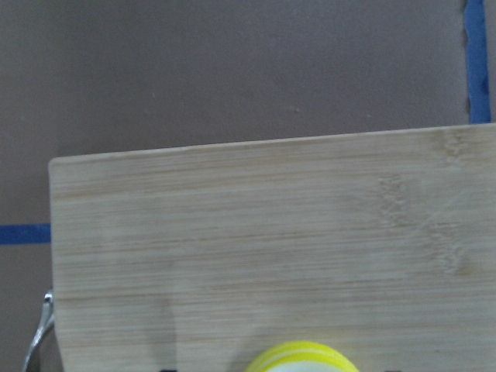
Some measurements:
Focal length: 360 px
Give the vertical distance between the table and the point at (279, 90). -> 0.0 cm
